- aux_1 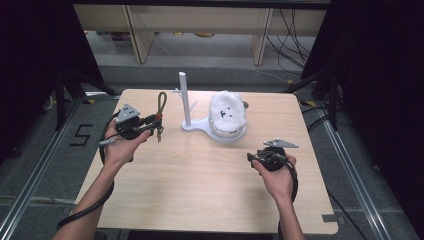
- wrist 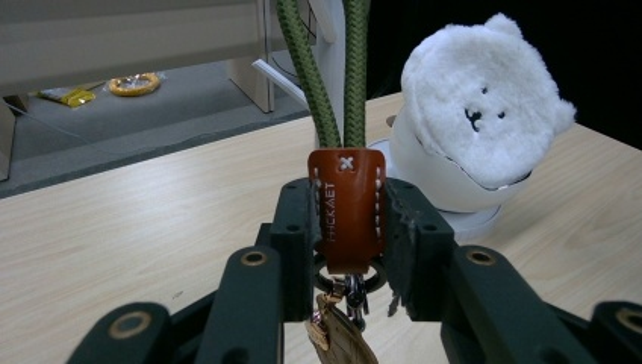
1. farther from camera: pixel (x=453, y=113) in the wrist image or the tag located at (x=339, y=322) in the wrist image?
Pixel (x=453, y=113) in the wrist image
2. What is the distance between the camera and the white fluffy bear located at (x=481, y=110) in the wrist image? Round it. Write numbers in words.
Twenty-eight centimetres
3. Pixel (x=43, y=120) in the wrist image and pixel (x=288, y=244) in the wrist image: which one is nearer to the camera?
Pixel (x=288, y=244) in the wrist image
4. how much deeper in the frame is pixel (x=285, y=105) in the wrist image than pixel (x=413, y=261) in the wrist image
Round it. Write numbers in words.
One hundred seventy-eight centimetres
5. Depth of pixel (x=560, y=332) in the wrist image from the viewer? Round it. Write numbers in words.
Five centimetres
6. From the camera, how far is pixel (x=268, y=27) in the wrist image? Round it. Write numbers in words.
One hundred forty-seven centimetres
